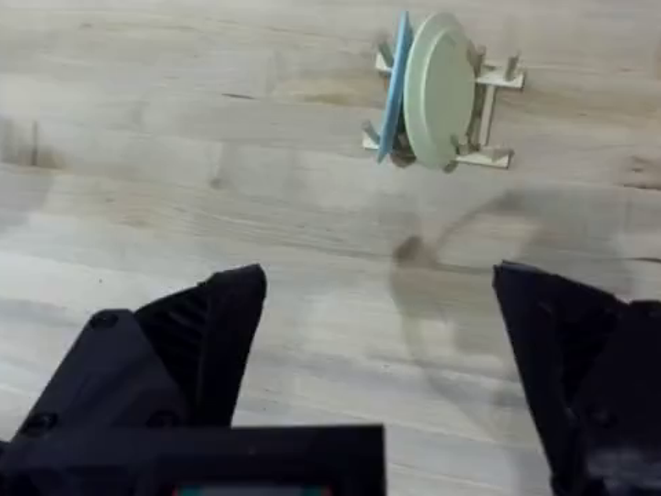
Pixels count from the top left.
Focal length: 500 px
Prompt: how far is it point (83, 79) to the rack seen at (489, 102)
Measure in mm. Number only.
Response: 398

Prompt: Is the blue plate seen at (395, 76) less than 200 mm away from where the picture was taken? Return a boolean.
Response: False

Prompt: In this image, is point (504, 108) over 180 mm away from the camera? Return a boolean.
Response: True

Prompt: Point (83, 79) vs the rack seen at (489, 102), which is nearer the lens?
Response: rack seen at (489, 102)

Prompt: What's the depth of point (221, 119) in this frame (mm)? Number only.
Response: 489

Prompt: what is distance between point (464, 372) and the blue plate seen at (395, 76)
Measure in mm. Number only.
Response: 262

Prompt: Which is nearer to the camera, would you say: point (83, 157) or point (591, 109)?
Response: point (591, 109)

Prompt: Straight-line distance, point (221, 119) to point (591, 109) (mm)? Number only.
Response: 334

